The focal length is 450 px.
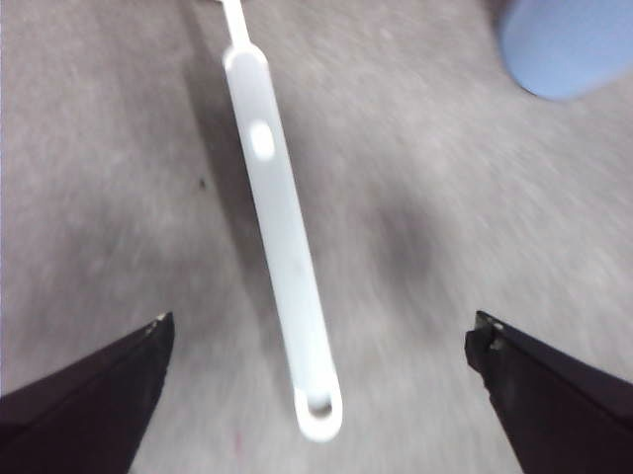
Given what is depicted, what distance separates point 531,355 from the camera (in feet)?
0.336

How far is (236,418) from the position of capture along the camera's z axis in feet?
0.617

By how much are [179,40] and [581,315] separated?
23.6cm

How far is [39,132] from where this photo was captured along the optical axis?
200 mm

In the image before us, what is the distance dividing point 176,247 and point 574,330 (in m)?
0.191

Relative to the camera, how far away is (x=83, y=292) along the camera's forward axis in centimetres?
18.9

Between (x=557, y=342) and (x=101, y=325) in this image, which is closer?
(x=101, y=325)

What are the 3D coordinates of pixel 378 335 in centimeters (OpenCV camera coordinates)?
(2.5, 4.4, 20.3)

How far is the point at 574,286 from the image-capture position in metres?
0.223

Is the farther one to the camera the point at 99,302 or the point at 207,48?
the point at 207,48

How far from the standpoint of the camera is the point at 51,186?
0.642ft

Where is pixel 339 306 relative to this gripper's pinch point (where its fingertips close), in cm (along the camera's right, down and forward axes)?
(0.7, 0.4, 7.0)

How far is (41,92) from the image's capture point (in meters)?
0.204

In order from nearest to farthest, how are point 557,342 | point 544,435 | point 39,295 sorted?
point 544,435
point 39,295
point 557,342

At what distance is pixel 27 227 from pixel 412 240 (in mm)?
170

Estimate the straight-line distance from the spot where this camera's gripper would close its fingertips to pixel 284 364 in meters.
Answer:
0.070

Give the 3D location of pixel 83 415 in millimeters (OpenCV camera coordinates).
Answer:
(-48, 35, 90)

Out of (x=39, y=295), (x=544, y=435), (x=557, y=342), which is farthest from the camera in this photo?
(x=557, y=342)

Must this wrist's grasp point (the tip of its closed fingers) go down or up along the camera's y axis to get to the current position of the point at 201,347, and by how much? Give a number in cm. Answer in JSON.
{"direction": "down", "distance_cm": 2.0}

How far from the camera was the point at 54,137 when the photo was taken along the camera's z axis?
0.200 metres

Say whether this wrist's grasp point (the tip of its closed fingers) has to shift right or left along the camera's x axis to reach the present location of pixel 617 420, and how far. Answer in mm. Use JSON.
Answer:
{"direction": "right", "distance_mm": 51}

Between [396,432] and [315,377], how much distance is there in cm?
4.4

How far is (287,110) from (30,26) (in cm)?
12.5

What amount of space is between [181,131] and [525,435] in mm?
180

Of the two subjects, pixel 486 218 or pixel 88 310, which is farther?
pixel 486 218

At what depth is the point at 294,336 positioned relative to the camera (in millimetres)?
189

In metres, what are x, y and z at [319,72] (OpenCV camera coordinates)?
(-0.002, -0.083, 0.226)
